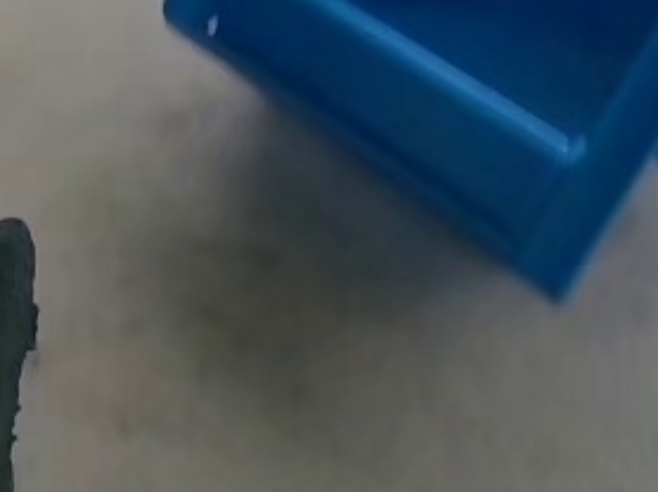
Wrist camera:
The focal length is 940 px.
- From the viewpoint of this shot, is the surface at (313, 69) under 40 cm away? (Y/N)
- Y
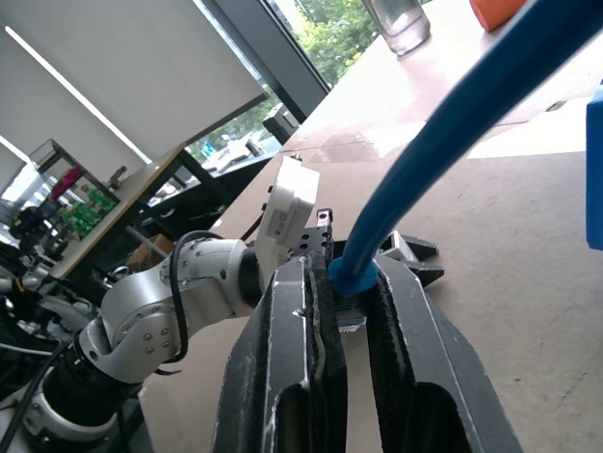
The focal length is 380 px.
- From the viewpoint of this shot, is the surface at (353, 268) under 6.1 cm away? (Y/N)
- N
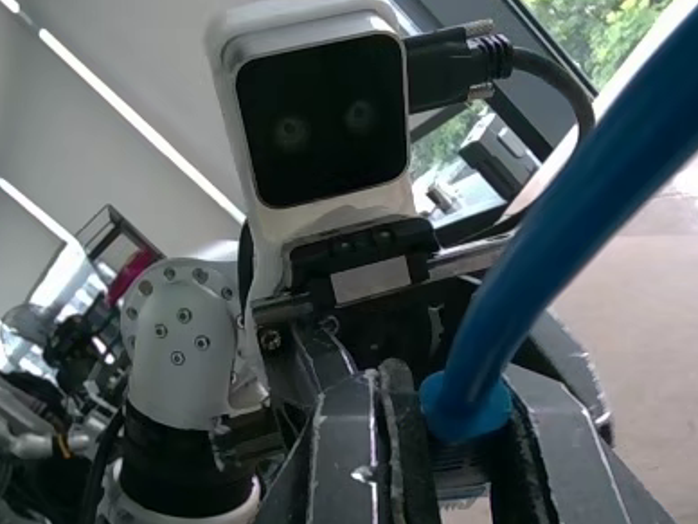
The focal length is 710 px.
- From the viewpoint of this shot, is the surface at (202, 452) under 10 cm away? (Y/N)
- N
